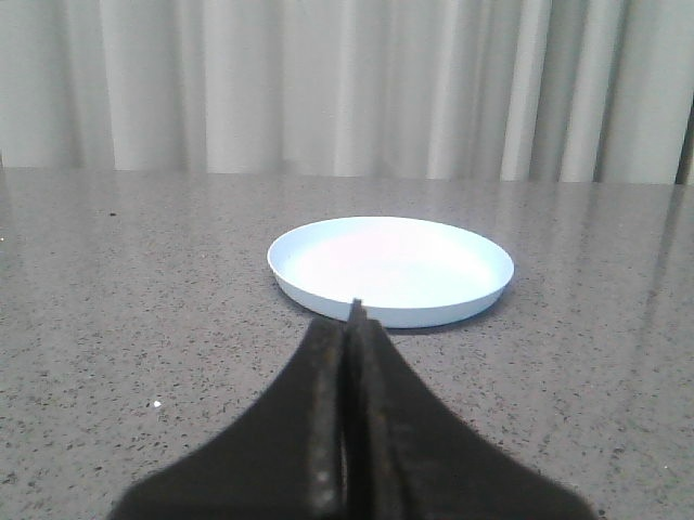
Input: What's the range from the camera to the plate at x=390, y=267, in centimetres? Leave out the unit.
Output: 43.9
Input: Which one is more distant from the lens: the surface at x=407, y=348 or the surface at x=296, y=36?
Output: surface at x=296, y=36
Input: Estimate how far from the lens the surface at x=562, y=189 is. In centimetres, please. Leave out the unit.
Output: 71.7
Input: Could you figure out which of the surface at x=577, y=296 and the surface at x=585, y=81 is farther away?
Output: surface at x=585, y=81
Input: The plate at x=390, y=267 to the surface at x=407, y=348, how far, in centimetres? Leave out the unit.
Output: 12.8
